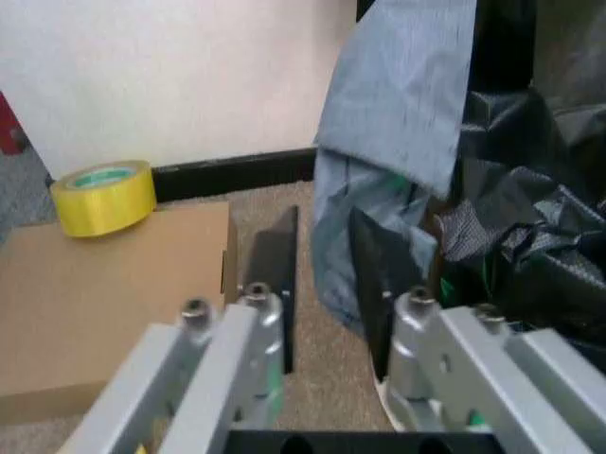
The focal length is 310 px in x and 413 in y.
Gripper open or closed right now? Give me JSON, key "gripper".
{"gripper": "open"}
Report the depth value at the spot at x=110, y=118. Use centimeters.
Approx. 43.7 cm.
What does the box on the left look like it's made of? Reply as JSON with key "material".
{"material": "cardboard"}
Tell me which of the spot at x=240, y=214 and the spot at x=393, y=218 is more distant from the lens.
The spot at x=240, y=214.
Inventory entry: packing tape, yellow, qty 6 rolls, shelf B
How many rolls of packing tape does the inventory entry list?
The entry lists 6 rolls.
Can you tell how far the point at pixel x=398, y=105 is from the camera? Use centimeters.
Approx. 13.0 cm.
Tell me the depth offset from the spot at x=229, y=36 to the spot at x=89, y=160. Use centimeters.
Approx. 6.8 cm.
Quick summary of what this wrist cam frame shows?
A two-finger gripper points at grey-blue fabric hanging beside crumpled black material, with a roll of yellow tape on a cardboard box to the left.
